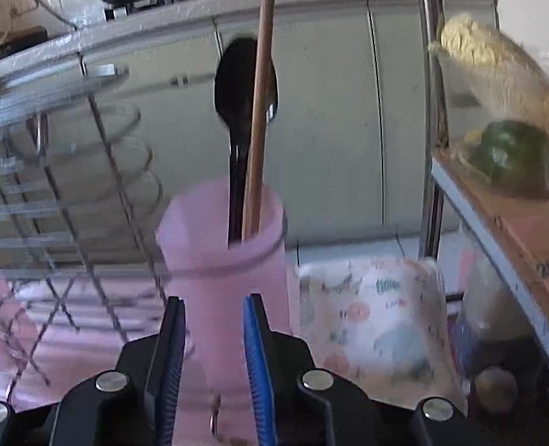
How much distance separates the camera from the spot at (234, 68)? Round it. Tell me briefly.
Along the camera's viewing axis, the spot at (234, 68) is 19 cm out.
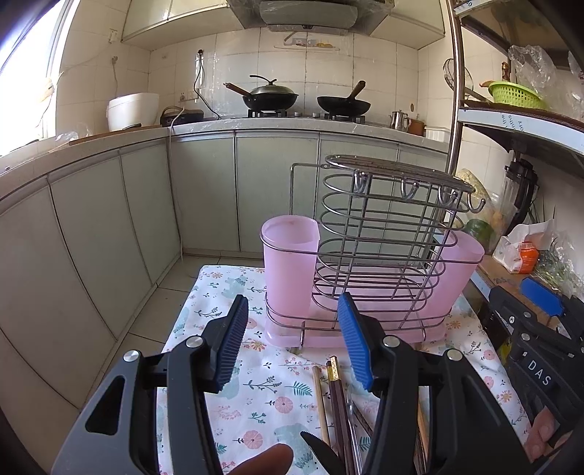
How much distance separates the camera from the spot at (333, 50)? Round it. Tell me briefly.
Along the camera's viewing axis, the spot at (333, 50) is 113 cm out.
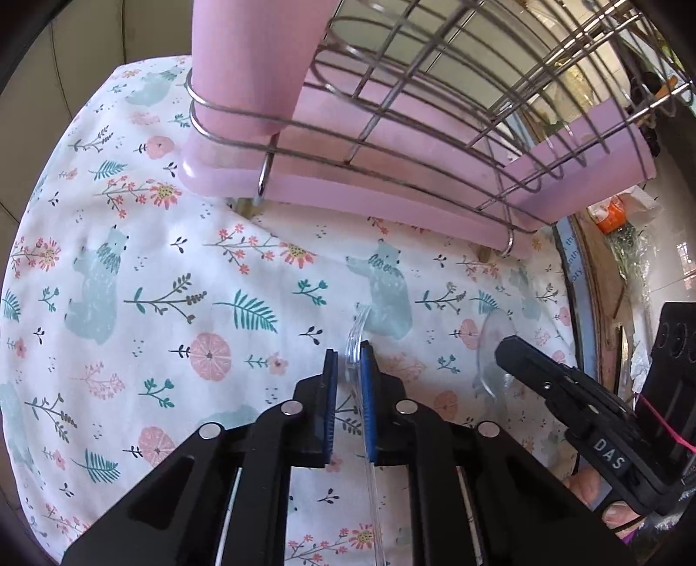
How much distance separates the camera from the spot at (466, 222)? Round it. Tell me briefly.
Along the camera's viewing axis, the spot at (466, 222) is 16 cm out.
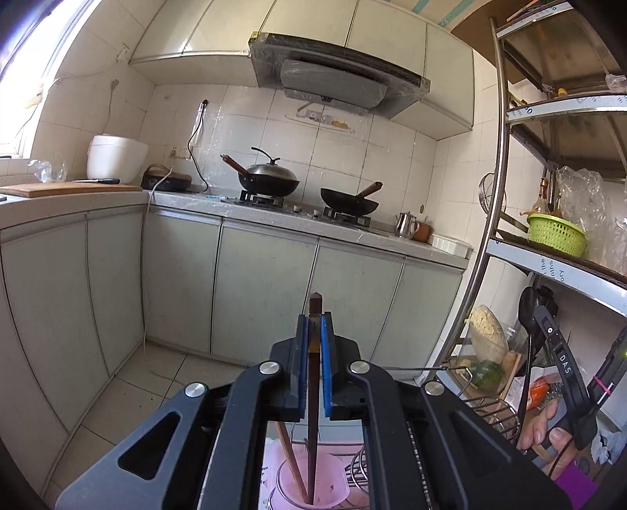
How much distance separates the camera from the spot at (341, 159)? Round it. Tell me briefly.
Along the camera's viewing axis, the spot at (341, 159) is 143 cm out.
